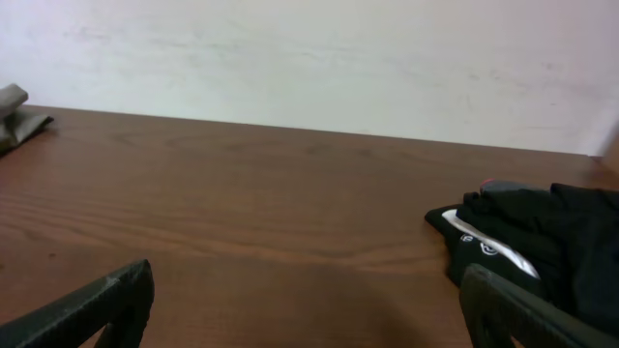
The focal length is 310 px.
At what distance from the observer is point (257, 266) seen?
317 millimetres

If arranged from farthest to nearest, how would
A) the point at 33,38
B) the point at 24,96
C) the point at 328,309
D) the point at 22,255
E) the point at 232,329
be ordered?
the point at 33,38 → the point at 24,96 → the point at 22,255 → the point at 328,309 → the point at 232,329

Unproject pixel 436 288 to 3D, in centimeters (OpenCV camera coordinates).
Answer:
(12.9, 11.5, 30.9)

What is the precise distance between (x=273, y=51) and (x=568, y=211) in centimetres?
47.3

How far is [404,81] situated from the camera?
569 millimetres

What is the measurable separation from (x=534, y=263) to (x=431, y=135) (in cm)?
37.8

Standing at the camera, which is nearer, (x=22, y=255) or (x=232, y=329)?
(x=232, y=329)

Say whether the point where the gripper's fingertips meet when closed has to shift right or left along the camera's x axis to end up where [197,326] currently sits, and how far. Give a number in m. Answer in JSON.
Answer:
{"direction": "left", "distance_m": 0.090}

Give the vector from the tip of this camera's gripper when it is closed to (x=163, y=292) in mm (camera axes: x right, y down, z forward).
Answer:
(-129, 74, 187)

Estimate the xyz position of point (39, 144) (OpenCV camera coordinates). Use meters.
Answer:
(-0.423, -0.044, 0.491)

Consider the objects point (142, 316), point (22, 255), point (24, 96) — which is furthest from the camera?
point (24, 96)

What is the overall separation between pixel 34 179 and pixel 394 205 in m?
0.480

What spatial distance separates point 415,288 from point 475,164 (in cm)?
33.2

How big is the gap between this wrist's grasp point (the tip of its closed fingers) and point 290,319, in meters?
0.197

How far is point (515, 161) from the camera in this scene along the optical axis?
1.882 ft

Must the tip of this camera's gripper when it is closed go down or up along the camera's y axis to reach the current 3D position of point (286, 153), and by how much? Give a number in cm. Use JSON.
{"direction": "up", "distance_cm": 6.8}

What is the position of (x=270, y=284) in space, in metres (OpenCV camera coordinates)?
(-0.035, 0.107, 0.298)

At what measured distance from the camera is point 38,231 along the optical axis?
0.332 m

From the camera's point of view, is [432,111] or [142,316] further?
[432,111]

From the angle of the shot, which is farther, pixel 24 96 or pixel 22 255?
pixel 24 96

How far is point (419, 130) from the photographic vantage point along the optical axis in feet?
2.020

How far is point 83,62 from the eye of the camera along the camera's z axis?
57.4cm

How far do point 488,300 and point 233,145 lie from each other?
0.501m

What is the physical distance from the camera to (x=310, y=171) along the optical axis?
1.594ft

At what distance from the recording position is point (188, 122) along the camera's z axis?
0.607 meters

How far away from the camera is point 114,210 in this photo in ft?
1.222

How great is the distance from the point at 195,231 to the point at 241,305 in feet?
0.374
